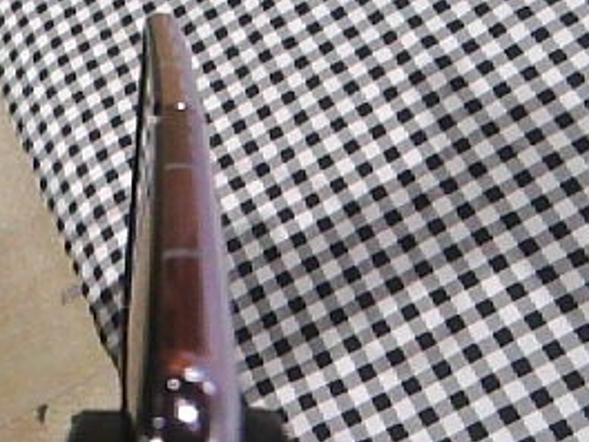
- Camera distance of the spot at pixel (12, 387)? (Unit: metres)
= 1.401
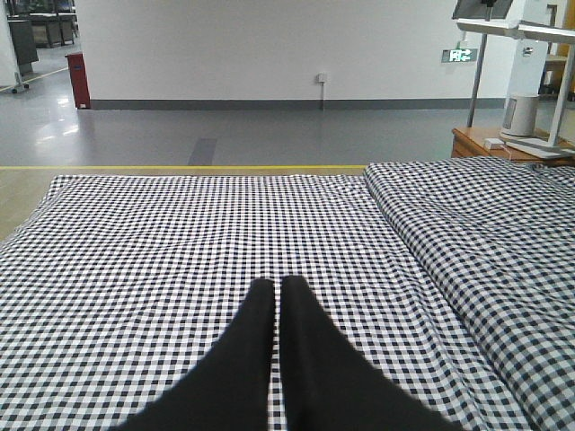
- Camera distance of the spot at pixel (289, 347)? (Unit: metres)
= 0.093
